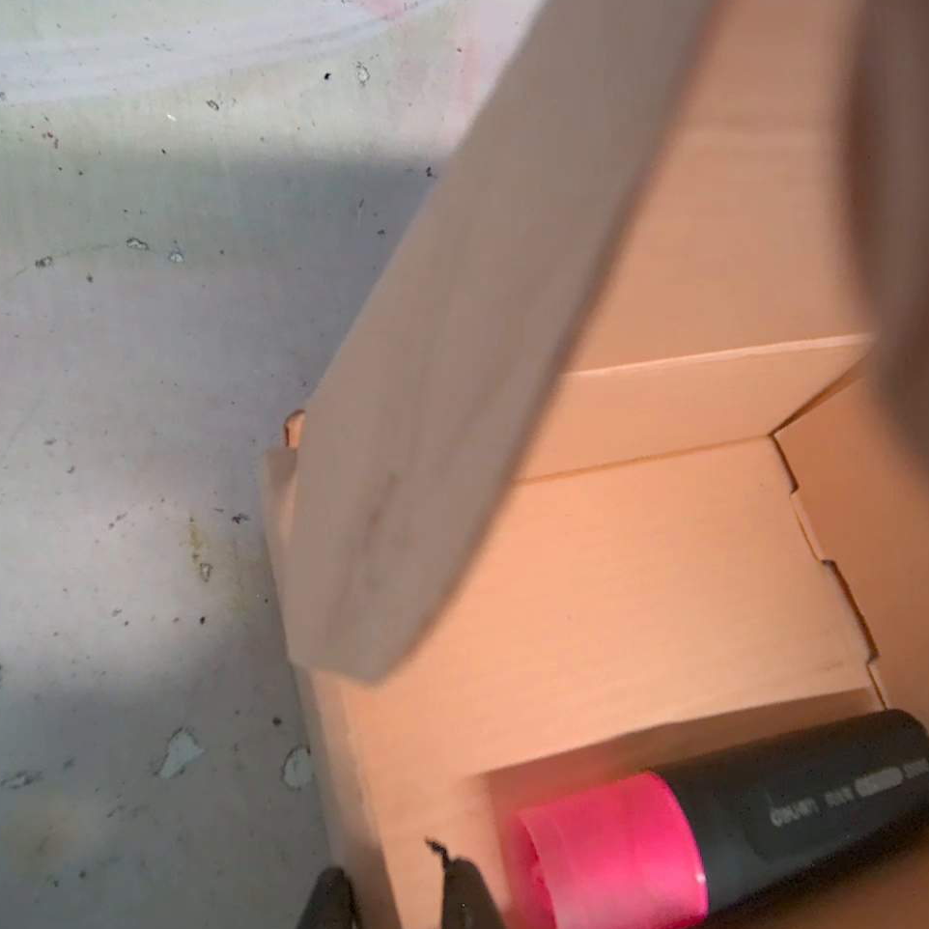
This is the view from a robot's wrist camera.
> L/R offset to the marker at x=746, y=827 from the tips (centimetres)?
6.8 centimeters right
> Approach-axis distance from fingertips to the marker at x=746, y=827, please. I need it in centimetres.
about 2.4 centimeters
